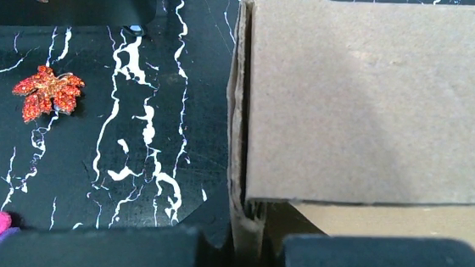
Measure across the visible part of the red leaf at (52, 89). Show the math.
Real size ~ 4.4 cm
Edge pixels: (22, 96), (84, 83)
Apparent size = sqrt((84 - 22)**2 + (96 - 83)**2) = 63 px
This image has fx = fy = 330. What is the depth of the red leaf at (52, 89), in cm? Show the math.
Depth = focal length * real size / apparent size = 330 * 4.4 / 63 = 23.0 cm
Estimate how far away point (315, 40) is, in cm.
7.5
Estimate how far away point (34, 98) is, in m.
0.23
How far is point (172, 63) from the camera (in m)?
0.25
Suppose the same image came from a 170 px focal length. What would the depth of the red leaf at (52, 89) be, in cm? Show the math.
Depth = focal length * real size / apparent size = 170 * 4.4 / 63 = 11.9 cm
